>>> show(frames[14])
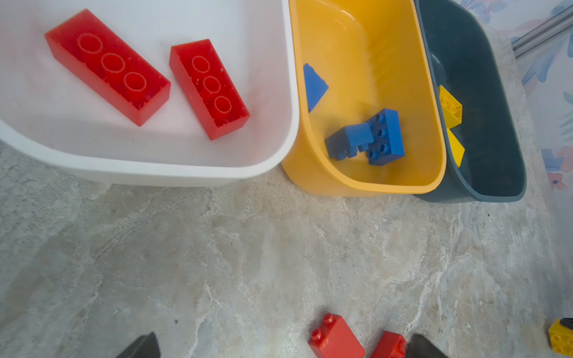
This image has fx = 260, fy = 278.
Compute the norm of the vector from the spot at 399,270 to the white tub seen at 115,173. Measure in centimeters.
approx 27.2 centimeters
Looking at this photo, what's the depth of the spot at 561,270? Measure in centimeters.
That's 47.0 centimeters.
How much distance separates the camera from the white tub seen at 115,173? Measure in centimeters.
It's about 12.0 centimeters away.
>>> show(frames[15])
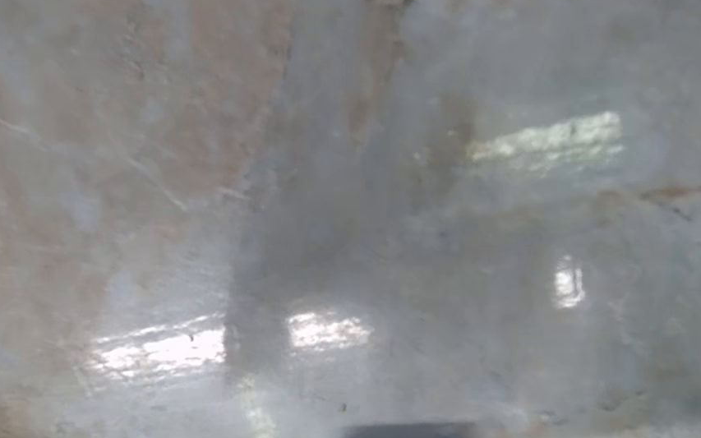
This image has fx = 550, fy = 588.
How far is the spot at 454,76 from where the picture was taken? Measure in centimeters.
That's 10.0 centimeters.
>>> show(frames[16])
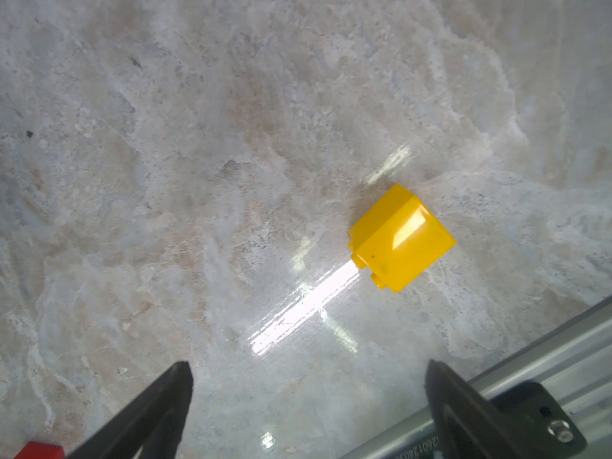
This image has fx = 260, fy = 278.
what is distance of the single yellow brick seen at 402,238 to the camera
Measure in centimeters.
12.3 centimeters.
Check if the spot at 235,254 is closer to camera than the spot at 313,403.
yep
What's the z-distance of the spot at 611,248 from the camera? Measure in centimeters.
I'd estimate 15.0 centimeters.
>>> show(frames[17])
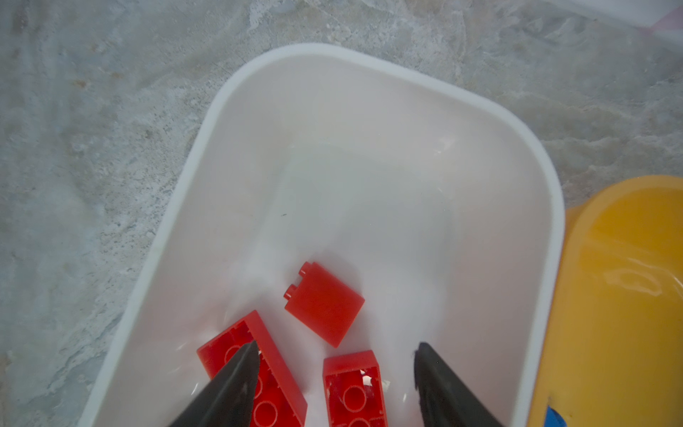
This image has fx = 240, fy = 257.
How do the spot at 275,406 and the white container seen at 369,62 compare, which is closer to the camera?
The nearer one is the white container seen at 369,62.
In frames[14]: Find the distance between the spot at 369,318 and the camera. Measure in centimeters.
Approximately 24.4 centimeters.
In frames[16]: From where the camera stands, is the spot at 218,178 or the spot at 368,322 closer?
That's the spot at 218,178.
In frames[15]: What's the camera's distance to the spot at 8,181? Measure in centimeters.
Roughly 11.1 centimeters.
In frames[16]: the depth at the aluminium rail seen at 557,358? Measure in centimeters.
Its depth is about 17.2 centimeters.
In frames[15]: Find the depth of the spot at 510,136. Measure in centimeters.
Around 10.2 centimeters.
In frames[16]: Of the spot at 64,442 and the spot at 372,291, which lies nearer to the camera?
Closer: the spot at 372,291
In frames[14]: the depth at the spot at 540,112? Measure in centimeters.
Roughly 63.6 centimeters from the viewpoint.
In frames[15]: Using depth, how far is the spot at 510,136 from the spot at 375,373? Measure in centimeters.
About 5.3 centimeters.
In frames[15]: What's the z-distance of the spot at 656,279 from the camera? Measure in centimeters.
I'd estimate 10.6 centimeters.
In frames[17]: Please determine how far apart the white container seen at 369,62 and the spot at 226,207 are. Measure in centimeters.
About 10.2 centimeters.
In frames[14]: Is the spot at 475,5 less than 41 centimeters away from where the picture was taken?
nope
